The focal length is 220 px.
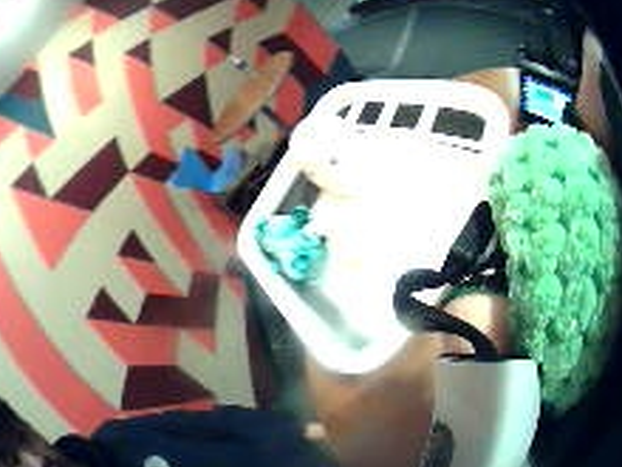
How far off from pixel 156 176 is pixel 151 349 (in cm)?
153.5

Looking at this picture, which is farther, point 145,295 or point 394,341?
point 145,295

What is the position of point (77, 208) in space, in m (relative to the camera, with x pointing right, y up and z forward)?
(-1.535, 0.139, 0.933)

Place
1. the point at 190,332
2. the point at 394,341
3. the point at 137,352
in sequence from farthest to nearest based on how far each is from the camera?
the point at 190,332 → the point at 137,352 → the point at 394,341

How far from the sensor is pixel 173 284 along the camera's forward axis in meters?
1.376

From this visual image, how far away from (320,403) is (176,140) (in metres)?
2.238

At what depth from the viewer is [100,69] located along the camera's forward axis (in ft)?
3.141

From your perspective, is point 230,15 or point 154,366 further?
point 230,15

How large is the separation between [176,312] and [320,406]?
4.442 ft

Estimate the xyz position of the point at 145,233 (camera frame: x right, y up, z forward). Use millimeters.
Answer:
(-1244, -21, 1369)

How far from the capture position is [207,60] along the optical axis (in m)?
1.534

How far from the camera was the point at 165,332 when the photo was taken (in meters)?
1.109

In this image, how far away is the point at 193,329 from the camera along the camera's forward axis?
129.9cm

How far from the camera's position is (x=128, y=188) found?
1.392 meters

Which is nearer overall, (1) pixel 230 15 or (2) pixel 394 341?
(2) pixel 394 341

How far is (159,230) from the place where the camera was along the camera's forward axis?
1.498 metres

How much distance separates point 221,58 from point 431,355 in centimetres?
247.5

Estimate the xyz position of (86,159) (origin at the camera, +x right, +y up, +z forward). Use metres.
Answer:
(-1.736, 0.560, 1.081)

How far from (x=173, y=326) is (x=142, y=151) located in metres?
1.569

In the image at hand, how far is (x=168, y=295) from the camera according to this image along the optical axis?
4.209ft

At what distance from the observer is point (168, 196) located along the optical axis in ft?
5.738

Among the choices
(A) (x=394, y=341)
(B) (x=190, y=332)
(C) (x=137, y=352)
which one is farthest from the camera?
(B) (x=190, y=332)

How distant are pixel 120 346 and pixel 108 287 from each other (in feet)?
1.226
